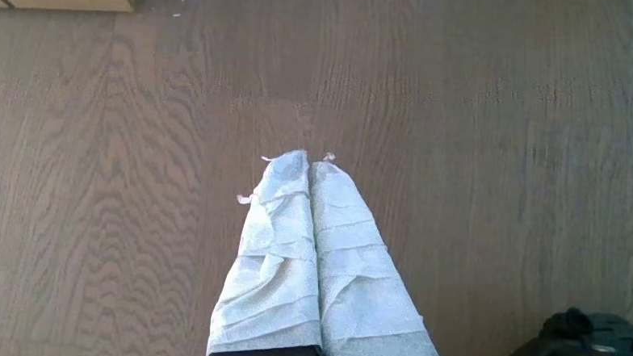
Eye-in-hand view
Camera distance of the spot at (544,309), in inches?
That's 26 inches.
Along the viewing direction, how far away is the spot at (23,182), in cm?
Approximately 62 centimeters.
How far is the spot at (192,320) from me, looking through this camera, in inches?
Close to 24 inches.
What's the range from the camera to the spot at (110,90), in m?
0.64 meters, roughly.
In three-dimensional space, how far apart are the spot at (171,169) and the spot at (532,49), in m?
Around 0.48 meters.
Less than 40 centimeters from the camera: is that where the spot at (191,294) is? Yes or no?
No.
